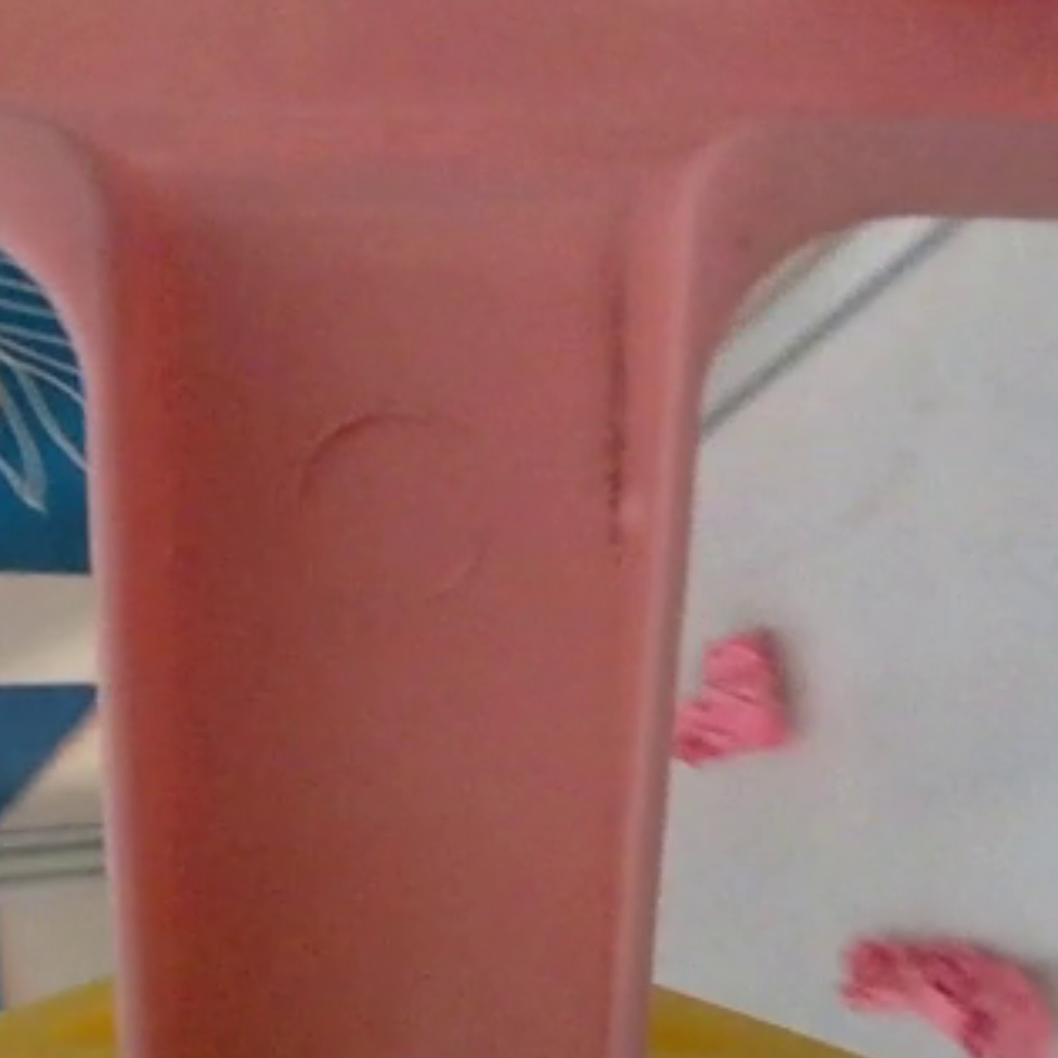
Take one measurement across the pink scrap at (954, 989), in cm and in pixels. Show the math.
True span: about 2.9 cm
Endpoints: (938, 1026), (973, 946)
Apparent span = sqrt((973 - 938)^2 + (1026 - 946)^2) = 87 px
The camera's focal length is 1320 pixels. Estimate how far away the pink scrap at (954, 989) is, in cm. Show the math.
Depth = focal length * true span / apparent span = 1320 * 2.9 / 87 = 44.0 cm
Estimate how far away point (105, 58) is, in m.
0.092
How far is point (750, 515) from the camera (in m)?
0.532
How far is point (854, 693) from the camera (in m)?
0.488
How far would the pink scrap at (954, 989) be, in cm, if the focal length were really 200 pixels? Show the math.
Depth = focal length * true span / apparent span = 200 * 2.9 / 87 = 6.7 cm
